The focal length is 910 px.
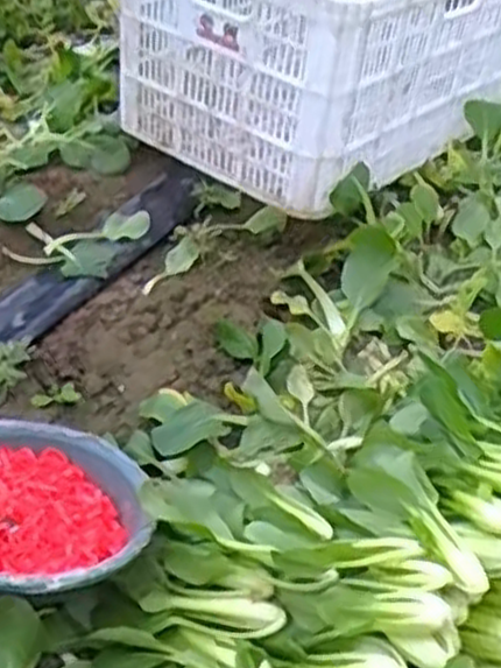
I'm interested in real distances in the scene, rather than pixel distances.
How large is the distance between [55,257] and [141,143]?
285 millimetres

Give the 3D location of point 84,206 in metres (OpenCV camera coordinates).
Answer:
(-0.246, -0.187, 1.339)

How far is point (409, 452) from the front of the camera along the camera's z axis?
2.823 ft

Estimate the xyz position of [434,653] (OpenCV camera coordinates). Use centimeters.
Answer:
(15.0, 26.1, 73.7)

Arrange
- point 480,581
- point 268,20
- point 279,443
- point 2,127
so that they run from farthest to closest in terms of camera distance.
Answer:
point 2,127 > point 268,20 > point 279,443 > point 480,581

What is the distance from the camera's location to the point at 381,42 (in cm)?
120.9

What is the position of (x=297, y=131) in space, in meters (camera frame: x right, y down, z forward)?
(0.064, -0.276, 1.247)

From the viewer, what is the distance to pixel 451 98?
1.464 metres

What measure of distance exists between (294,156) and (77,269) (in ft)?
1.118

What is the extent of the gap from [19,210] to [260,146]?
13.92 inches

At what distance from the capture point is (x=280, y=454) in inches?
39.68

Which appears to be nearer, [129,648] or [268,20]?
[129,648]

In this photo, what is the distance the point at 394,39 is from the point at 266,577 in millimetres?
766

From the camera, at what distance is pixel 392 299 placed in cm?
123.6

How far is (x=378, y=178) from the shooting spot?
4.581ft

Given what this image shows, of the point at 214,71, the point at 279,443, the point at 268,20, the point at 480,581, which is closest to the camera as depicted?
the point at 480,581

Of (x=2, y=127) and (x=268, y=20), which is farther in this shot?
(x=2, y=127)

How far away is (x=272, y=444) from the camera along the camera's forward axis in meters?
1.036

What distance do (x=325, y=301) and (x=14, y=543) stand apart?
55.7 cm

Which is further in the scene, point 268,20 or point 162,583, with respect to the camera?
point 268,20

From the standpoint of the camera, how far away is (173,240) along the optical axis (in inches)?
52.61

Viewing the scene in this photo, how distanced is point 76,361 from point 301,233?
423 mm

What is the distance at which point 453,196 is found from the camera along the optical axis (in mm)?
1423
